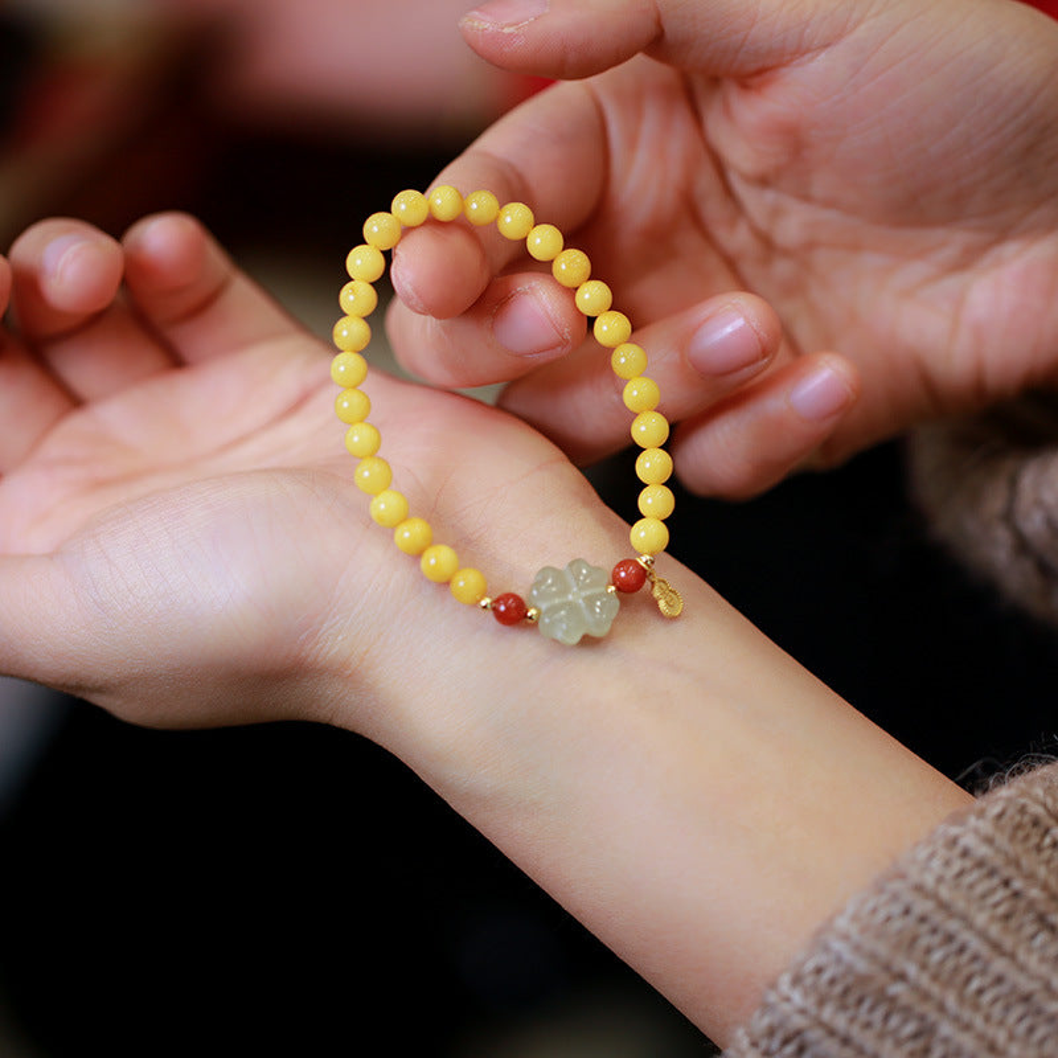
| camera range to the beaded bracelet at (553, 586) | 0.214m |
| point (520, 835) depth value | 0.213m |
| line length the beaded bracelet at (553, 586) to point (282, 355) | 0.083m |
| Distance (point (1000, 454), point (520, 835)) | 0.121m |
